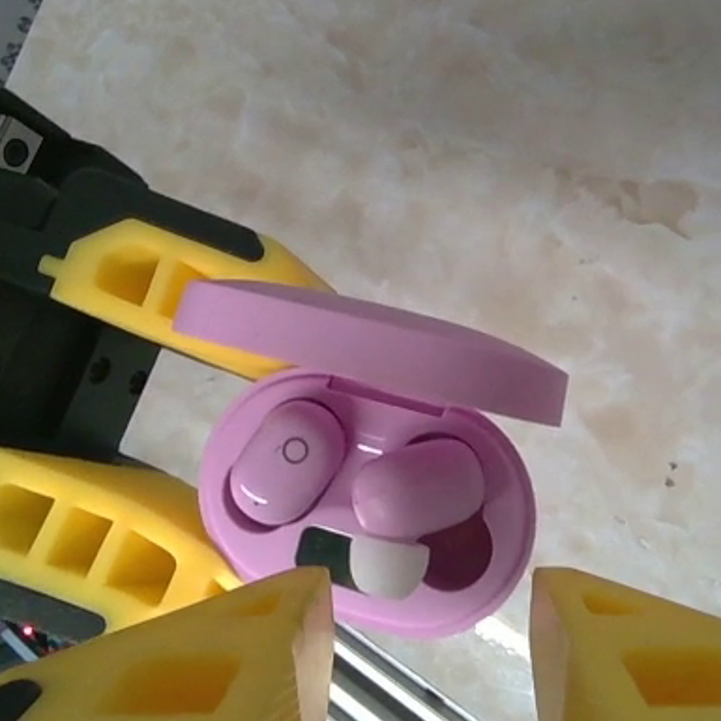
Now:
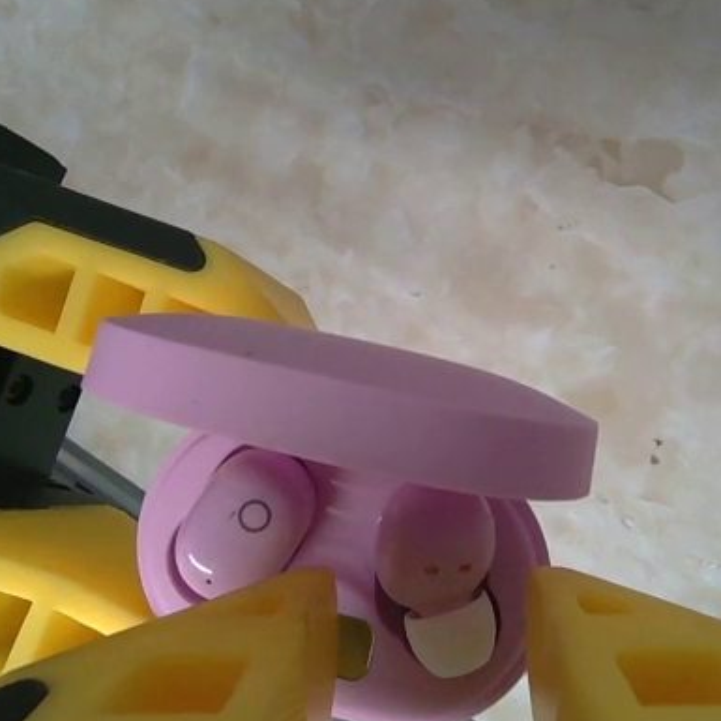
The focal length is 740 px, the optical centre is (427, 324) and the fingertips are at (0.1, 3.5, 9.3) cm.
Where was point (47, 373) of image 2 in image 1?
[125, 353]
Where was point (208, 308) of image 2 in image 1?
[266, 280]
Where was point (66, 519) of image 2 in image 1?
[135, 473]
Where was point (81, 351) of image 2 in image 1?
[161, 320]
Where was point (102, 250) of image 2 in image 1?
[182, 242]
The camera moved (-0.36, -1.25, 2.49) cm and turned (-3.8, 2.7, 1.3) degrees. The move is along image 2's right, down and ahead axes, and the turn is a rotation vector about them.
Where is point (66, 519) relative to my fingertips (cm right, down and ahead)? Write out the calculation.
Match in image 1: (135, 473)
Lens distortion: small
With the camera's turn undone = (135, 473) rotated by (3.8, -2.7, -1.3) degrees = (100, 432)
Disparity in y = 432 - 519 = -87 px
Pixels from centre = 432 - 324 = 108 px
Depth = (focal length * move down - pixels from centre * move ahead) / disparity = (740 * (-1.25) - 108 * 2.49) / (-87) = (-925 - 268.92) / (-87) = -1193.92 / (-87) = 13.7 cm
Right of the camera = (x - centre x) * depth / focal length = (66 - 427) * 13.7 / 740 = -6.7 cm
Down from the camera = (y - centre y) * depth / focal length = (519 - 324) * 13.7 / 740 = 3.6 cm
Offset = (right, down, depth) - fingertips = (-6.7, 3.6, 13.7) - (0.1, 3.5, 9.3) = (-6.8, 0.1, 4.4) cm
Would closing now pinch that exact spot? no
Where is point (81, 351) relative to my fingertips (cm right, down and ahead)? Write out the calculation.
Match in image 1: (161, 320)
Lens distortion: small
With the camera's turn undone = (161, 320) rotated by (3.8, -2.7, -1.3) degrees = (120, 277)
Disparity in y = 277 - 351 = -74 px
Pixels from centre = 277 - 324 = -47 px
Depth = (focal length * move down - pixels from centre * move ahead) / disparity = (740 * (-1.25) - (-47) * 2.49) / (-74) = (-925 - (-117.03)) / (-74) = -807.97 / (-74) = 10.9 cm
Right of the camera = (x - centre x) * depth / focal length = (81 - 427) * 10.9 / 740 = -5.1 cm
Down from the camera = (y - centre y) * depth / focal length = (351 - 324) * 10.9 / 740 = 0.4 cm
Offset = (right, down, depth) - fingertips = (-5.1, 0.4, 10.9) - (0.1, 3.5, 9.3) = (-5.2, -3.1, 1.6) cm
Would closing now pinch that exact spot? no
